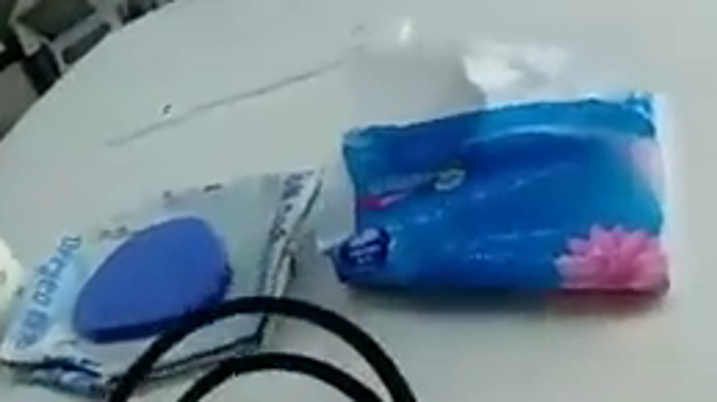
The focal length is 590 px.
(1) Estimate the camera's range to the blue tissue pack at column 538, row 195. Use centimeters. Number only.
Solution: 21.4
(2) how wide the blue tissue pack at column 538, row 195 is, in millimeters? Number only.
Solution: 69
